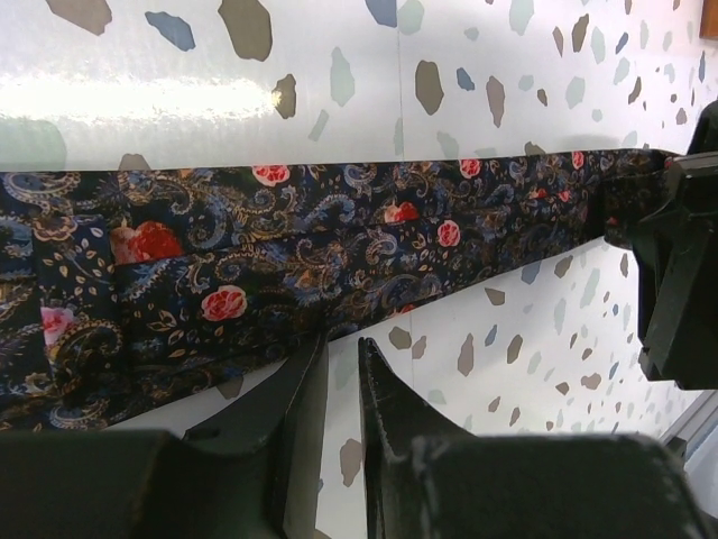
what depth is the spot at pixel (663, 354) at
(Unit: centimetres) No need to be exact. 15 cm
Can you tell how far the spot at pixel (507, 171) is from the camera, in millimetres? 187 mm
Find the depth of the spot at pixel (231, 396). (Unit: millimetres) 136 mm
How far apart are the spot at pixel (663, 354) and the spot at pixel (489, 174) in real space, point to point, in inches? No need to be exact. 4 in
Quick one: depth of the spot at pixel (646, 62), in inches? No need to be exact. 10 in
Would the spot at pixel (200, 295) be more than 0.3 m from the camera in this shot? no
